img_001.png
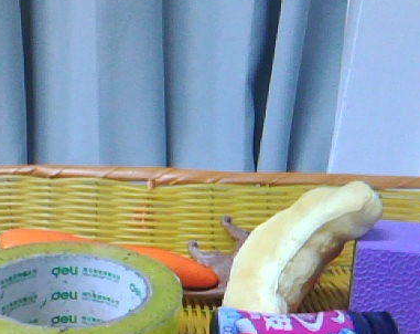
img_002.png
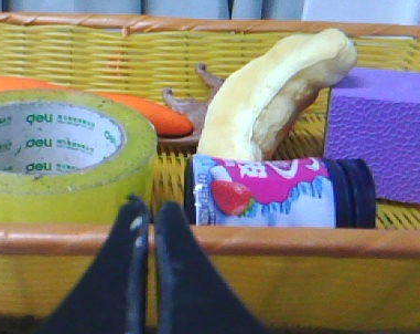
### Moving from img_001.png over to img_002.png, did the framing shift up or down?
Down.

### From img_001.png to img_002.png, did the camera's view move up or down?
Down.

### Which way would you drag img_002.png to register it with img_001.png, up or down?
Down.

